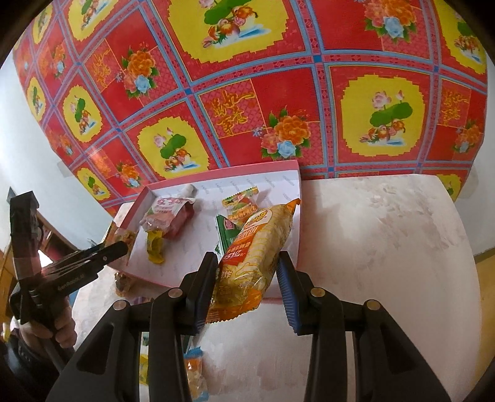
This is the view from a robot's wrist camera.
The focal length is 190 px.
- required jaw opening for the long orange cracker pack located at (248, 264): 33mm.
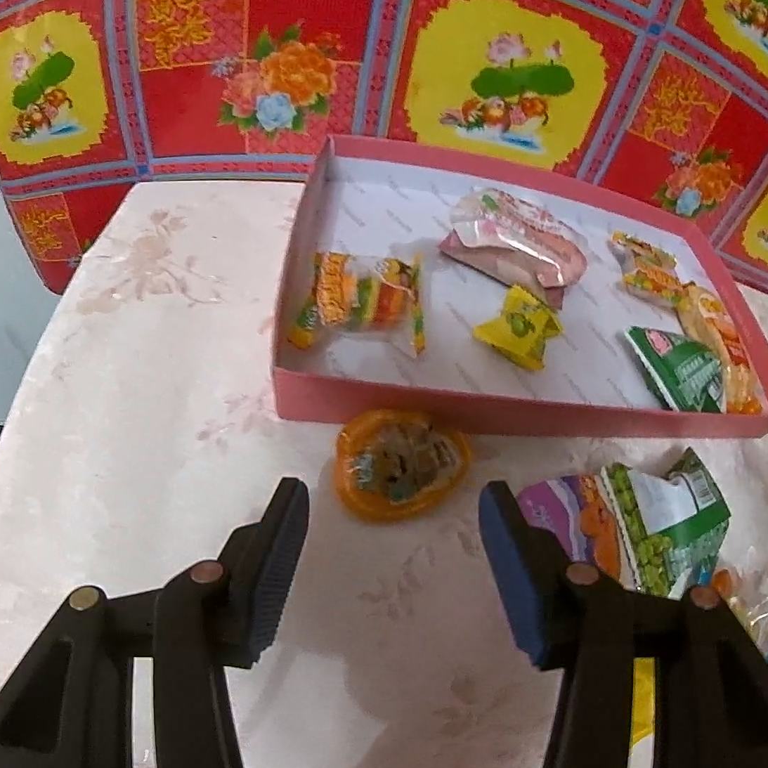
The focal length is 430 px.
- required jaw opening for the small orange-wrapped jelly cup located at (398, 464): 46mm.
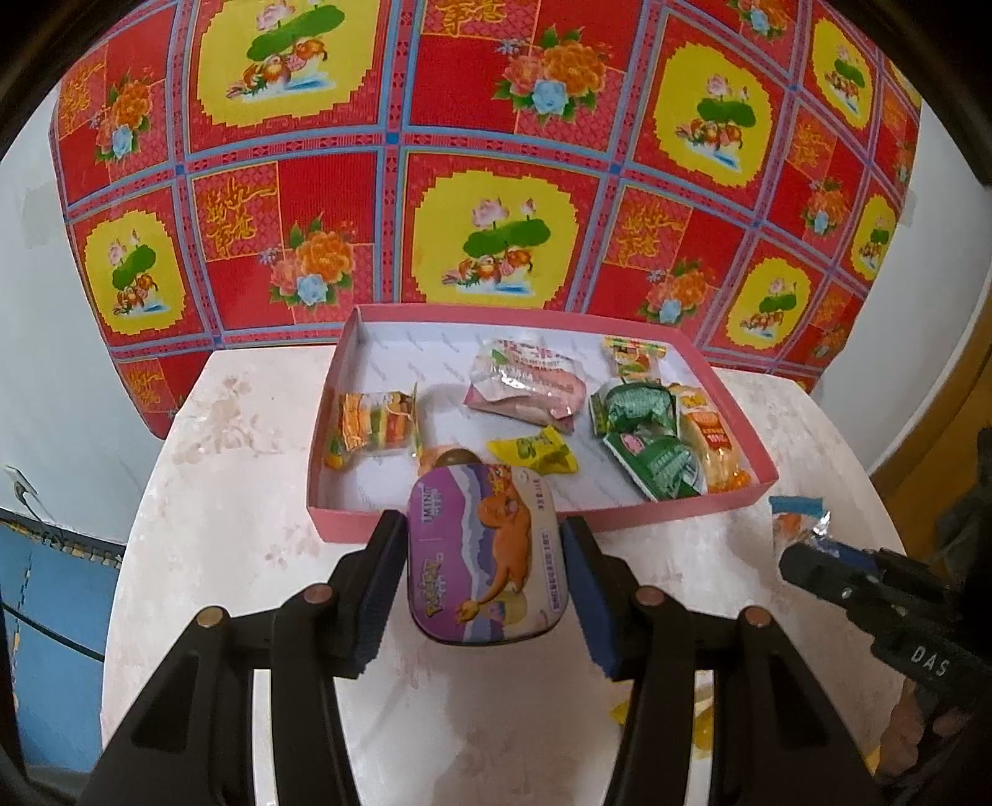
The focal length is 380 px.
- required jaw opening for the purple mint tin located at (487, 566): 46mm.
